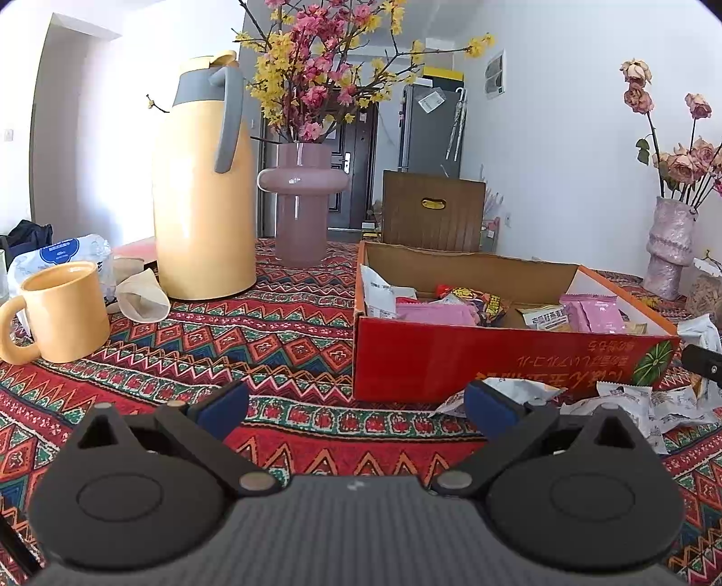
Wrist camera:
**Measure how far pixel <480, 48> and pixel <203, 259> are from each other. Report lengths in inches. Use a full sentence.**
The straight-line distance between pixel <480, 48> and pixel <203, 259> is 18.1 inches.

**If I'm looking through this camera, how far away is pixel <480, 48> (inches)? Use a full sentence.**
The distance from the camera to pixel <480, 48> is 13.5 inches.

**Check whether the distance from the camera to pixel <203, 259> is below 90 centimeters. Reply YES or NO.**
YES.

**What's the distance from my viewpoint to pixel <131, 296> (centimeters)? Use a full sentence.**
Measured from the camera, pixel <131, 296> is 32.1 centimeters away.

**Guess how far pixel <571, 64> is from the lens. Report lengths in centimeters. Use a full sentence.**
Pixel <571, 64> appears at a camera distance of 99.9 centimeters.

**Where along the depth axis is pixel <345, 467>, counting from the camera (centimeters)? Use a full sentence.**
Pixel <345, 467> appears at a camera distance of 18.0 centimeters.

